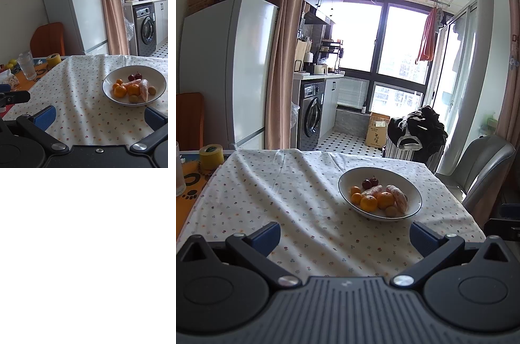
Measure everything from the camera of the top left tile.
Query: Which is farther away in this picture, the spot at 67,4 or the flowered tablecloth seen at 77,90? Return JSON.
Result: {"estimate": "spot at 67,4"}
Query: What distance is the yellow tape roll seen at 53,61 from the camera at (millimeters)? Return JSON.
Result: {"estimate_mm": 743}
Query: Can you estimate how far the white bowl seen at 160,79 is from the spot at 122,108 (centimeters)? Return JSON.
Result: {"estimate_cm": 16.0}
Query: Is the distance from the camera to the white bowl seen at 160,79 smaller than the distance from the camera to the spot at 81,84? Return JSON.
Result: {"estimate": true}
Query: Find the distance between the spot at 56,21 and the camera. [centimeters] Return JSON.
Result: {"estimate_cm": 133.7}
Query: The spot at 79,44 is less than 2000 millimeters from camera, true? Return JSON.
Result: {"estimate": true}
